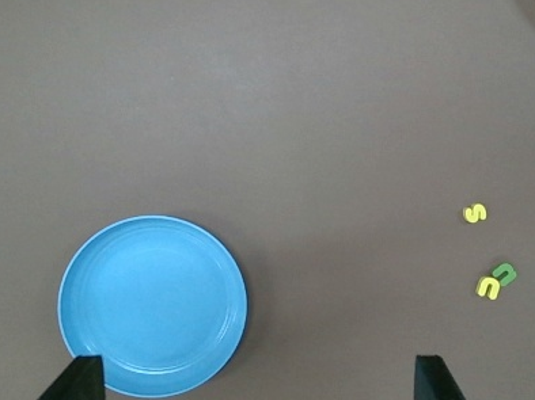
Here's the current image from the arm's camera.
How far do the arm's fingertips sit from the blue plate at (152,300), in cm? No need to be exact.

45

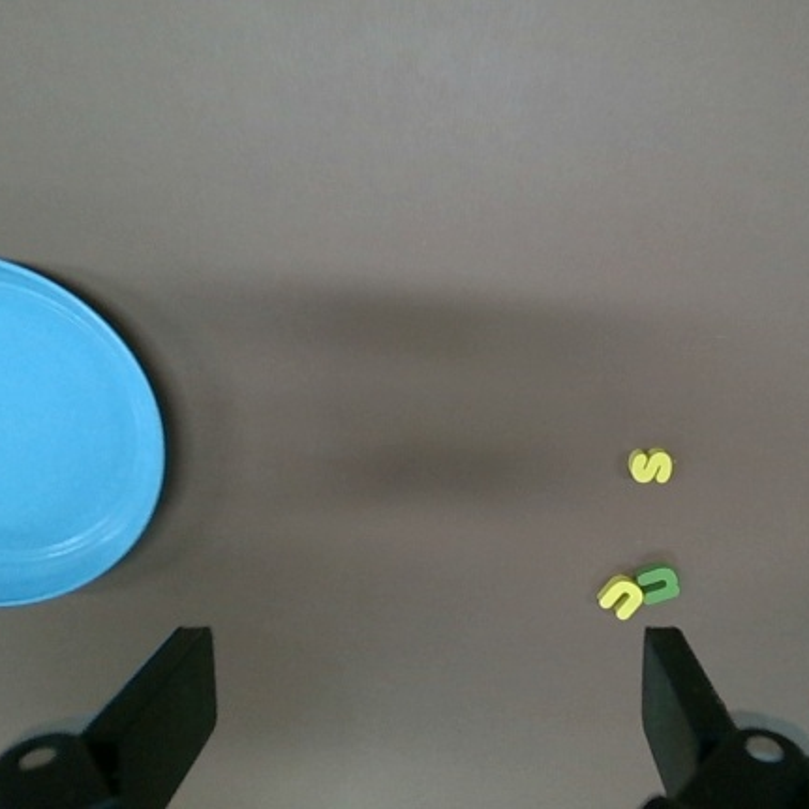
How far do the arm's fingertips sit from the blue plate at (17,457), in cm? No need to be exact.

34

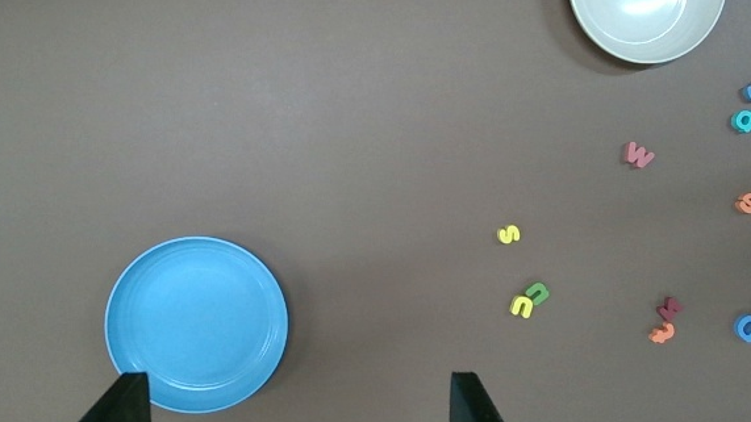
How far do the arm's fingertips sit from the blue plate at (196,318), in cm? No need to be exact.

45

